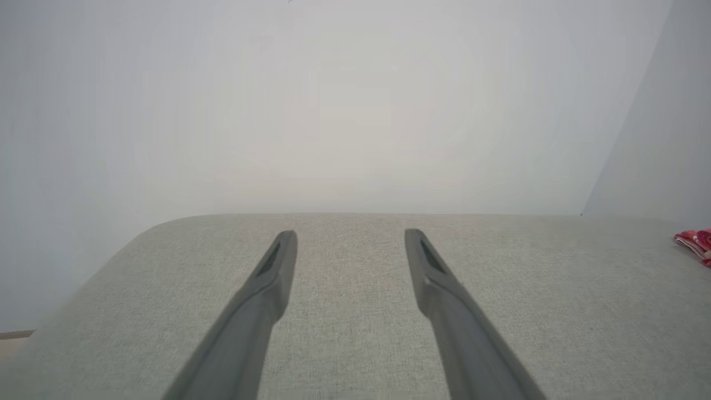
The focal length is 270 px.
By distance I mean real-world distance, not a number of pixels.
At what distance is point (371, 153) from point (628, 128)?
66.1cm

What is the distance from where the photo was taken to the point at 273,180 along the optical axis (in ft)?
2.134

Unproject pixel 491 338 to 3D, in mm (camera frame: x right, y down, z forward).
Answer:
(33, 31, 65)

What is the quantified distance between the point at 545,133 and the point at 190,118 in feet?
2.660

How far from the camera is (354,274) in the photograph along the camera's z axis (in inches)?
13.08

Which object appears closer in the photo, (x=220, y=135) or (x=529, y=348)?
(x=529, y=348)

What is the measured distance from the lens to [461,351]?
6.5 centimetres

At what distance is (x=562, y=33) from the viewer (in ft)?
1.751

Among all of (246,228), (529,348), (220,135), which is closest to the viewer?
(529,348)

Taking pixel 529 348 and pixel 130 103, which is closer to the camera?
pixel 529 348

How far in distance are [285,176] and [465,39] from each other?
0.480m

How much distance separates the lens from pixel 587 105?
61.0 cm

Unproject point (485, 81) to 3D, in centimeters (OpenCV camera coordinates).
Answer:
(28.0, -28.0, 57.4)

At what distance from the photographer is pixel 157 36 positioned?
0.483m

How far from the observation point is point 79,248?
2.318 feet

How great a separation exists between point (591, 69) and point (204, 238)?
85.2 centimetres

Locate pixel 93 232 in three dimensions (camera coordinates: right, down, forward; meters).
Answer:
(-0.690, 0.053, 0.687)

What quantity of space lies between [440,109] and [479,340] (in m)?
0.612

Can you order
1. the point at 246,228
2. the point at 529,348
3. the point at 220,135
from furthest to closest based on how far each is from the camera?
the point at 220,135 > the point at 246,228 > the point at 529,348

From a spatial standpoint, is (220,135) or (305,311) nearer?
(305,311)

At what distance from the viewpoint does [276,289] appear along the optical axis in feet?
0.279

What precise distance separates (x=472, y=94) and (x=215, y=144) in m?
0.580

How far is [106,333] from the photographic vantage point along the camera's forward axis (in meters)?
0.262
